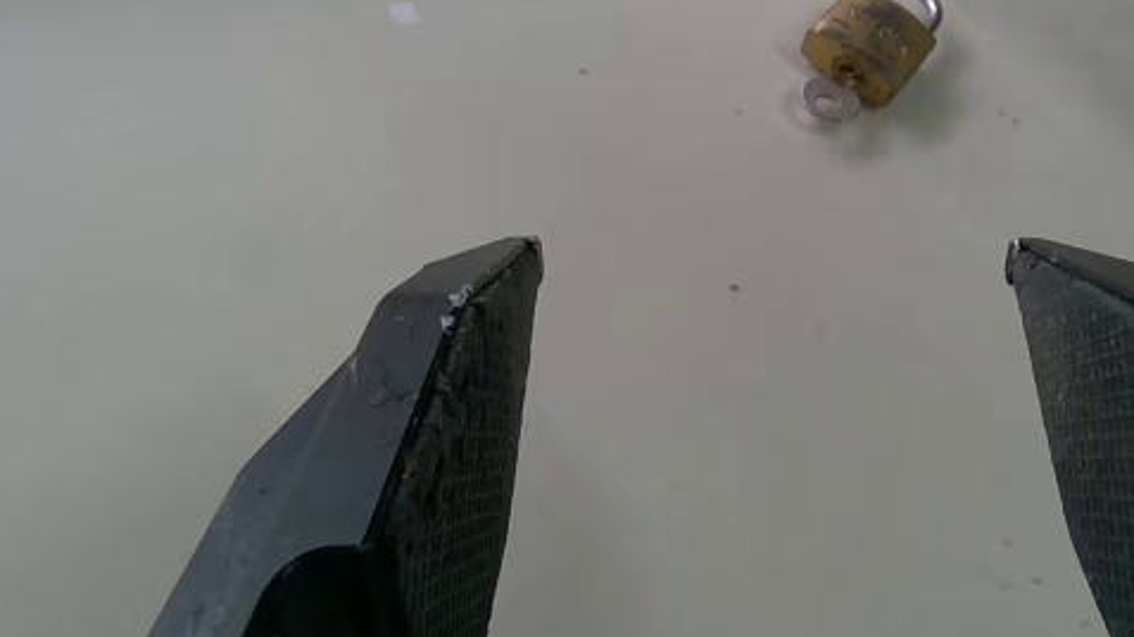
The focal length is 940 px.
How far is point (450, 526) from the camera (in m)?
0.07
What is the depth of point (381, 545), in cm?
5.8
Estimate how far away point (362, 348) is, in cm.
7.3
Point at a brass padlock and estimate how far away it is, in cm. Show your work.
Location: (866, 48)
Endpoints: (827, 10), (904, 81)
Size in pixels = √((904 − 827)² + (81 − 10)²) = 105 px
Physical size ≈ 2.3 cm
Distance = focal length × physical size / size in pixels = 940 × 2.3 / 105 = 20.6 cm
